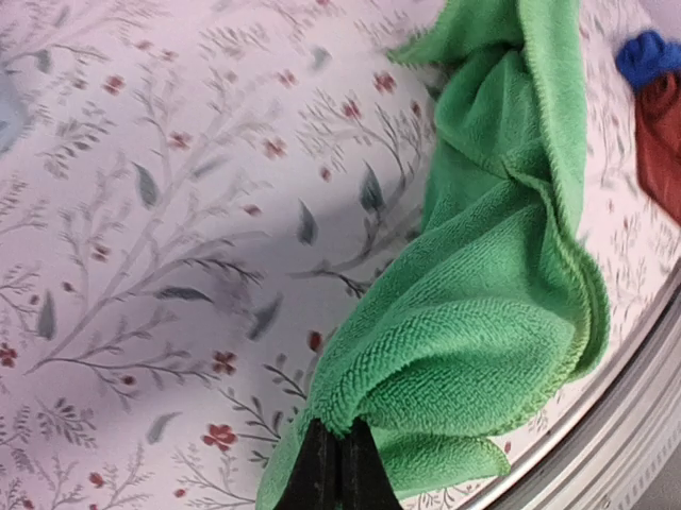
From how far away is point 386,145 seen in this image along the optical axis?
22.8 centimetres

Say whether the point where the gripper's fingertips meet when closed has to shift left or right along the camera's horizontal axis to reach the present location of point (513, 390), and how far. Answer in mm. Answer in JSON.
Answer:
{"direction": "right", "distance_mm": 49}

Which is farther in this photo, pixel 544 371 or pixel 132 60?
pixel 132 60

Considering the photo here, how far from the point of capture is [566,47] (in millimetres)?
142

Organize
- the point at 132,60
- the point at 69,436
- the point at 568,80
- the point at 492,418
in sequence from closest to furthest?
the point at 492,418 → the point at 568,80 → the point at 69,436 → the point at 132,60

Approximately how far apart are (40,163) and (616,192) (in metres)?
0.46

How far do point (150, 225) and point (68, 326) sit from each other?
0.09 m

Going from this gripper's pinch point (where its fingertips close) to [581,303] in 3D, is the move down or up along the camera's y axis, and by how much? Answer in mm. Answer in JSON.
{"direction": "up", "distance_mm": 33}

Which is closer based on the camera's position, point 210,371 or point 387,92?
point 210,371

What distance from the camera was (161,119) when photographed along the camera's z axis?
8.28 inches

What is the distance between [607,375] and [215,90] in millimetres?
367

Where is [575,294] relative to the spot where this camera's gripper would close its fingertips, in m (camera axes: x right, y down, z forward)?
(0.086, -0.036, 0.018)

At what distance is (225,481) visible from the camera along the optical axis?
180 mm

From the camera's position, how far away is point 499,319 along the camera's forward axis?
9.5 cm

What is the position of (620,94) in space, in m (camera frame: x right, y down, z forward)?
(0.304, -0.167, 0.281)

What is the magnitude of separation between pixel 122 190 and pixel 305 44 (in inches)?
6.39

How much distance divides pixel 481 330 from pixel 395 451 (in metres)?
0.05

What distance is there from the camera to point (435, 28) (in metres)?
0.22

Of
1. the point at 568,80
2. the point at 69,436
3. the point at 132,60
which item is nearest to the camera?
the point at 568,80

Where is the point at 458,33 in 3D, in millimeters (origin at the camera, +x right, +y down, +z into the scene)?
(87, -157, 220)

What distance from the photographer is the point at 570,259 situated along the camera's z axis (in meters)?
0.11

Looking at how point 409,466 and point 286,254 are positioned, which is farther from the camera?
point 286,254

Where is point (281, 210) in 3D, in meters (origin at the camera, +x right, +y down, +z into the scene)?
(-0.033, -0.023, 0.211)

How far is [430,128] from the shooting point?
0.23m

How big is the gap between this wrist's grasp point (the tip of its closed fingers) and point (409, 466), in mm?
30

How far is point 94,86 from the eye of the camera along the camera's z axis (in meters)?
0.21

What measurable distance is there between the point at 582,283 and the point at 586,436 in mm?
211
